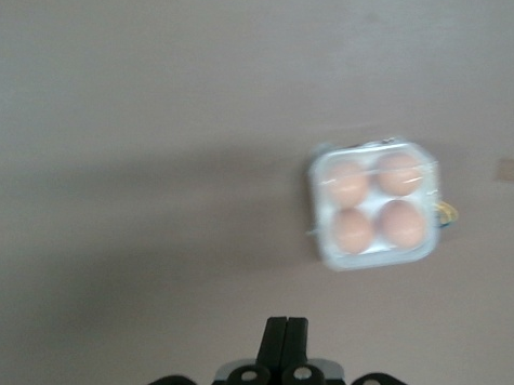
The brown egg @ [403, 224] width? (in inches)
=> Approximately 1.5 in
